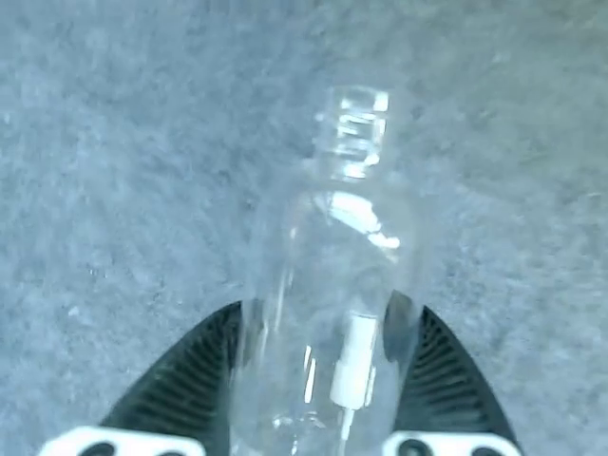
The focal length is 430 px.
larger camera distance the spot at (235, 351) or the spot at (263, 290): The spot at (263, 290).
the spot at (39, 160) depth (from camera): 8.8 in.
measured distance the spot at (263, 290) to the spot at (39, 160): 5.5 in.
